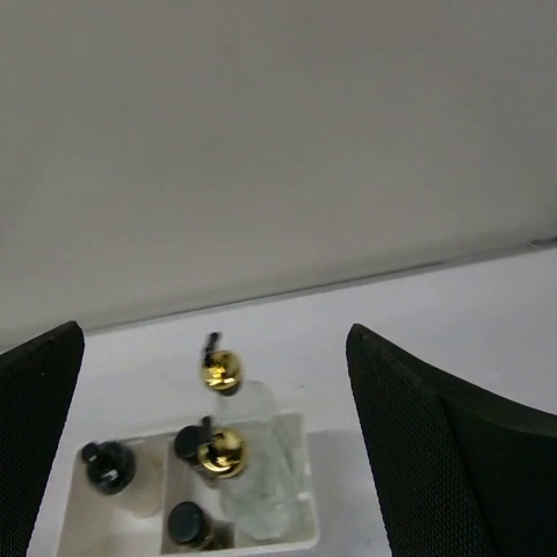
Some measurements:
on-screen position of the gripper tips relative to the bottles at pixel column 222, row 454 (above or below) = above
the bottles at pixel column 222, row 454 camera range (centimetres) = 33
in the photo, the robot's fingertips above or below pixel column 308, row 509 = above
